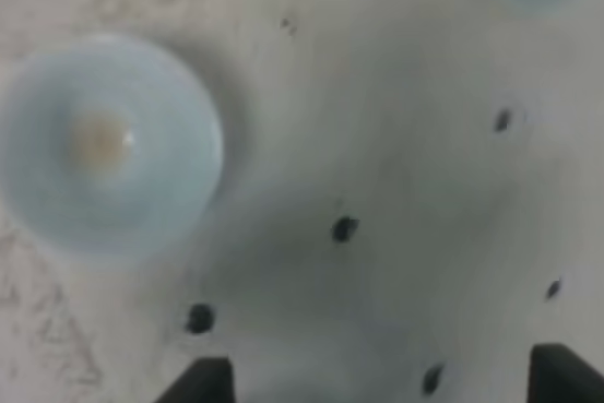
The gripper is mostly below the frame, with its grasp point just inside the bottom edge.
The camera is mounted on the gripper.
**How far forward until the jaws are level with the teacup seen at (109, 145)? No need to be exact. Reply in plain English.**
Estimated 9 cm.

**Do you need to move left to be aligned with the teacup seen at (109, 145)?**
yes

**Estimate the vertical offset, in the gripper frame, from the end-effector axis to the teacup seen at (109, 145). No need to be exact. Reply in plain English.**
2 cm up relative to the gripper axis.

